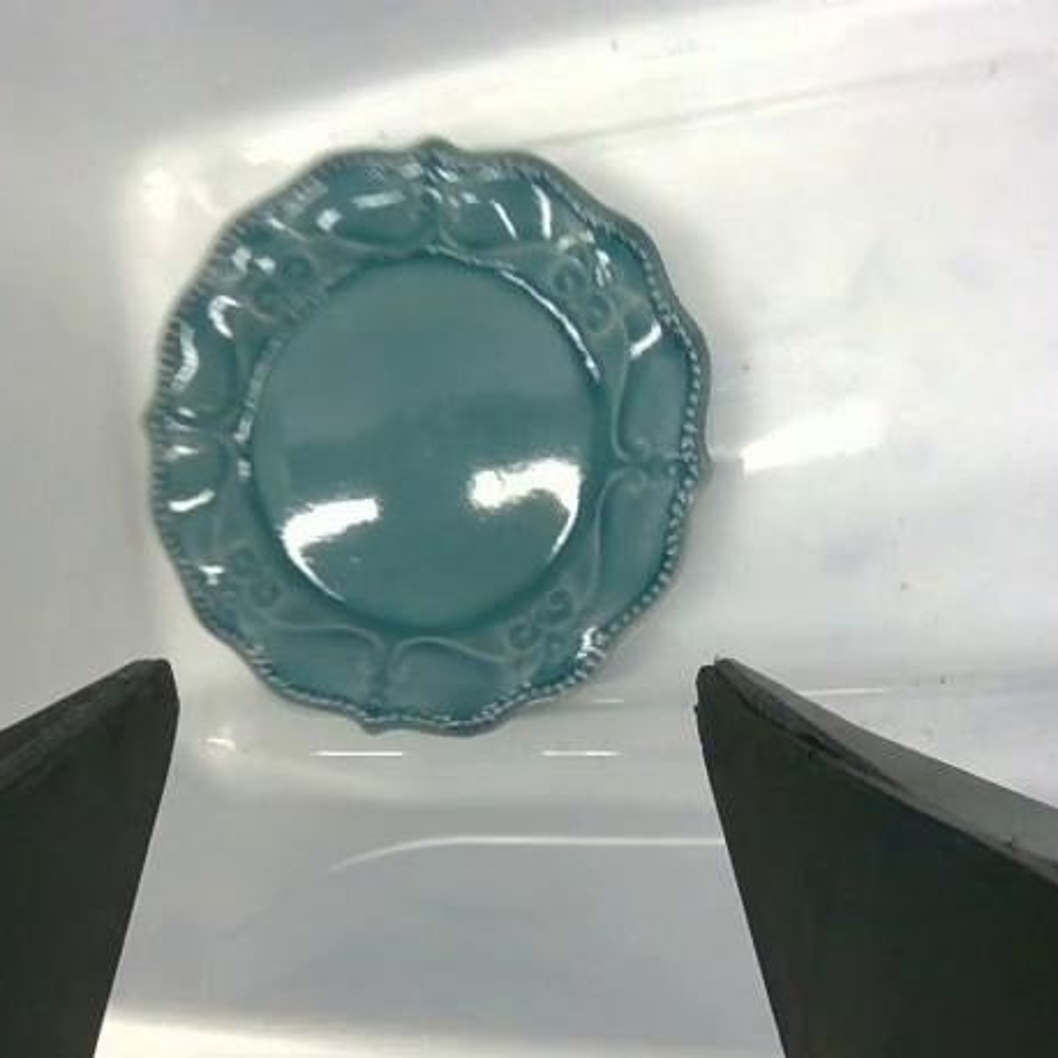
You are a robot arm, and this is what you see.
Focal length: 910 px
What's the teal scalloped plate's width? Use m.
About 0.202 metres, judging by the image.
